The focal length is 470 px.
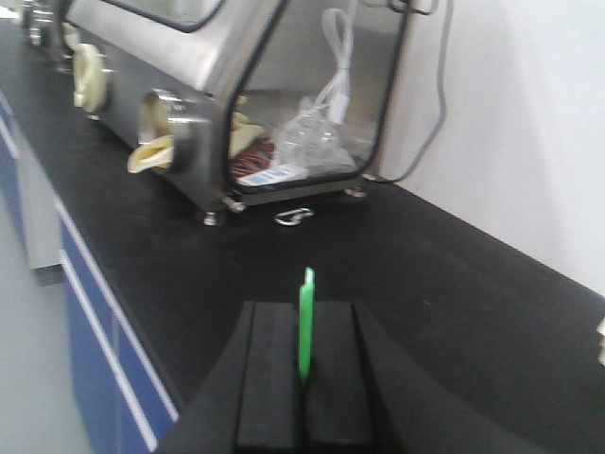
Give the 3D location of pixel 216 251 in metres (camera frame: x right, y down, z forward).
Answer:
(-0.134, 0.064, 0.748)

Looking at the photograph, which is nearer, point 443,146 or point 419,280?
point 419,280

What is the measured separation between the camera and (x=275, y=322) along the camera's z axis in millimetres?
108

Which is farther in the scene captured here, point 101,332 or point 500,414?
point 101,332

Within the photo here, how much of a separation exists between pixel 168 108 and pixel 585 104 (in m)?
0.712

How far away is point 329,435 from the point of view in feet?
0.256

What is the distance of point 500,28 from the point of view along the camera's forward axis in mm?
910

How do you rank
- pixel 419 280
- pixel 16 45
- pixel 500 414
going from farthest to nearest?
pixel 16 45 → pixel 419 280 → pixel 500 414

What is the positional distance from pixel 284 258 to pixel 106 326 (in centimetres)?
33.5

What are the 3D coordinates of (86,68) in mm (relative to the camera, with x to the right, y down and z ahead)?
(-490, -327, 1080)

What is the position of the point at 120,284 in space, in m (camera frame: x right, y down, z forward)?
(-0.244, 0.100, 0.638)

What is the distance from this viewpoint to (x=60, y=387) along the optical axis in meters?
1.334

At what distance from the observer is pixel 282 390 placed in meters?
0.085

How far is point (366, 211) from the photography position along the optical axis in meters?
0.986

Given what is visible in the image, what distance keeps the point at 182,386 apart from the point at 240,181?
418mm

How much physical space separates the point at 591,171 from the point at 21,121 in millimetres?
1228

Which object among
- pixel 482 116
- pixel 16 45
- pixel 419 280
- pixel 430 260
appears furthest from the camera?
pixel 16 45

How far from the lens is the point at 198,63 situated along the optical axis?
710mm

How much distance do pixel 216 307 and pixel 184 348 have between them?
84mm

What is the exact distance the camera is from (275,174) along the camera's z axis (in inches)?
35.81

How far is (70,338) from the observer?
44.62 inches

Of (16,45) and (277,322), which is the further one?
(16,45)

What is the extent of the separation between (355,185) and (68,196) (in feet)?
1.851
